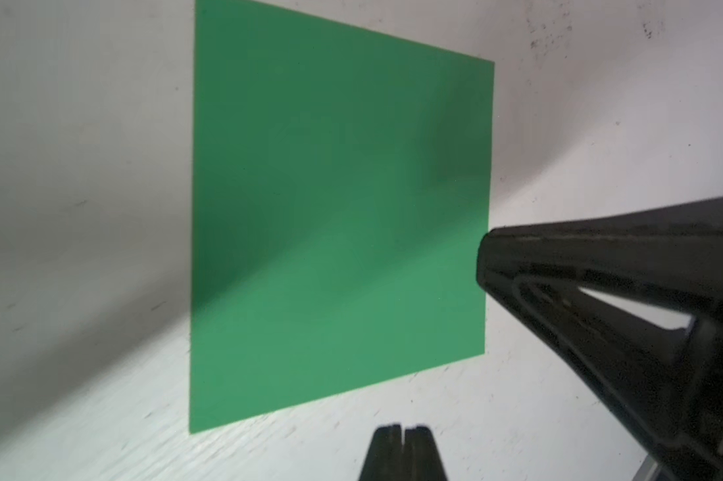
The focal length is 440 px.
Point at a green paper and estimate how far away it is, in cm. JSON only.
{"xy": [343, 117], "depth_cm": 14.9}
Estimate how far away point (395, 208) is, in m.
0.164
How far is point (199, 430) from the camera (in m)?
0.128
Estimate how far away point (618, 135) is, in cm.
24.9
